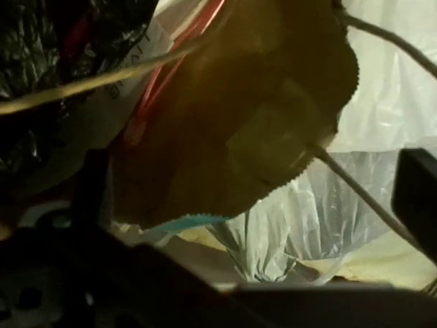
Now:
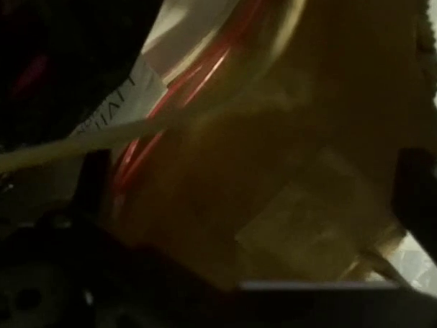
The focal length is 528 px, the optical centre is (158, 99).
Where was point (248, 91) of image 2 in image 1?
[234, 40]
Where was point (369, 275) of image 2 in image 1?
[313, 160]
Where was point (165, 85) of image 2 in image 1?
[172, 39]
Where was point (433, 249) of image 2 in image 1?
on the gripper
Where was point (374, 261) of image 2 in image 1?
[315, 150]
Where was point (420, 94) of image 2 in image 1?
[339, 35]
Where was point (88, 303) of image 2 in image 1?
on the gripper
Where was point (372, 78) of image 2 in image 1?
[313, 25]
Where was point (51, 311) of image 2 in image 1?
on the gripper
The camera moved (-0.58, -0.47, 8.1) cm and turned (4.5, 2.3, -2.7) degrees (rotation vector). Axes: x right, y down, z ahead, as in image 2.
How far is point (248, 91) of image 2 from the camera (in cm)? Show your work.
Same point in image 1: (234, 40)
Lens distortion: small
With the camera's turn undone = (234, 40) rotated by (-4.5, -2.3, 2.7) degrees = (214, 85)
Disparity in x = 214 - 248 = -34 px
Pixels from centre = 214 - 158 = 56 px
Depth = (focal length * move right - pixels from centre * move ahead) / disparity = (528 * (-0.58) - 56 * 8.1) / (-34) = (-306.24 - 453.6) / (-34) = -759.84 / (-34) = 22.3 cm
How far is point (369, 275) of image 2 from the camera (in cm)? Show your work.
Same point in image 1: (313, 160)
Lens distortion: small
With the camera's turn undone = (313, 160) rotated by (-4.5, -2.3, 2.7) degrees = (288, 208)
Disparity in x = 288 - 369 = -81 px
Pixels from centre = 288 - 158 = 130 px
Depth = (focal length * move right - pixels from centre * move ahead) / disparity = (528 * (-0.58) - 130 * 8.1) / (-81) = (-306.24 - 1053) / (-81) = -1359.24 / (-81) = 16.8 cm
